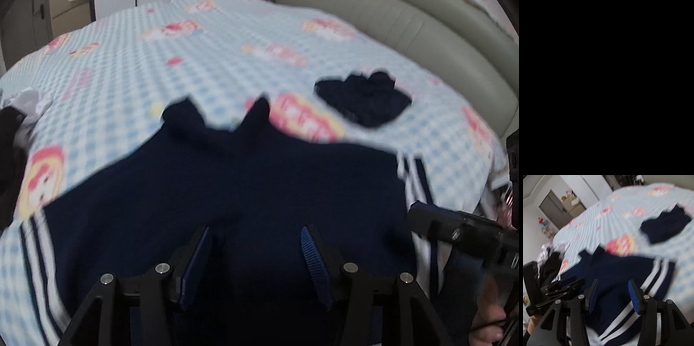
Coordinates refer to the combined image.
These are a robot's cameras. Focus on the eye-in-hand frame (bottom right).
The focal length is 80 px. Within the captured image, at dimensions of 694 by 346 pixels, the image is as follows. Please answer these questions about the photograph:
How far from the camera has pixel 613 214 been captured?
1.657ft

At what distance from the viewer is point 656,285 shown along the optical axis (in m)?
0.131

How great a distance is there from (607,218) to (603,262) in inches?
15.44

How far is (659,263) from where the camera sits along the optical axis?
153mm

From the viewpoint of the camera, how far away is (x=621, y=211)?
483 mm

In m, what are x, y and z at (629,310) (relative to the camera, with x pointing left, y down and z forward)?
(-0.039, 0.096, 0.131)

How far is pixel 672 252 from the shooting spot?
0.146m

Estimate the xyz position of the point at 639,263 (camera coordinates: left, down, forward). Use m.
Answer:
(-0.074, 0.006, 0.180)

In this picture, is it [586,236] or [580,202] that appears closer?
[586,236]

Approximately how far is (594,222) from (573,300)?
2.134 feet

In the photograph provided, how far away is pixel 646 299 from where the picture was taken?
0.067 meters

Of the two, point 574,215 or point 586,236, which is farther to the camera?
point 574,215

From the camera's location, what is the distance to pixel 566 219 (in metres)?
2.391

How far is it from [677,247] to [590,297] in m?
0.207

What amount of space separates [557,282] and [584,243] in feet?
0.973

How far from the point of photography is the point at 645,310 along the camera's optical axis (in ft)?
0.191

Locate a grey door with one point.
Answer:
(552,209)

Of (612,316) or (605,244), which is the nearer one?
(612,316)
